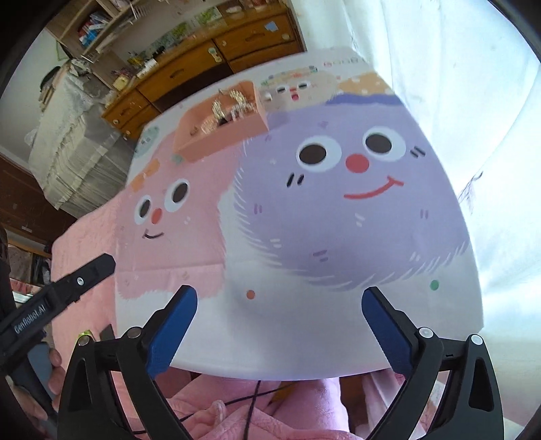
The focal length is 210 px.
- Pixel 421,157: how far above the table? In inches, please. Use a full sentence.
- Pixel 421,157 is 0.0 inches above the table.
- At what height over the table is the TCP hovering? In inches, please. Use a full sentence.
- To bring its tips level with the table, the hand must descend 4.4 inches.
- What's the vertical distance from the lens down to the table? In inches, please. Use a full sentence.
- The lens's height over the table is 9.5 inches.
